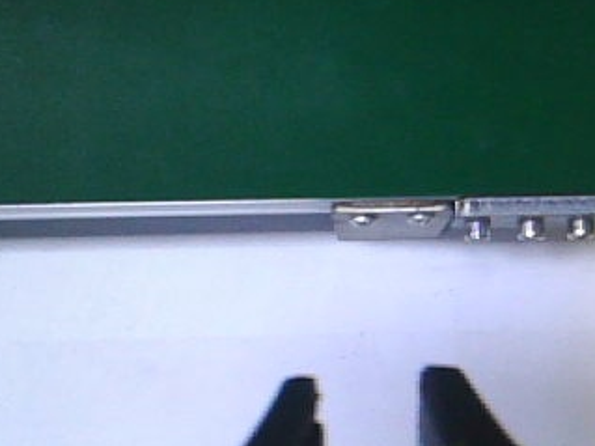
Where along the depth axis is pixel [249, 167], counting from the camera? 23.9 cm
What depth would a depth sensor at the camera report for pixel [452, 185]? 23.5 cm
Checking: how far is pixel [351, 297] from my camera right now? 30.3 cm
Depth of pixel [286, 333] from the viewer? 30.2 cm
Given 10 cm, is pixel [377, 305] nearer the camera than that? No
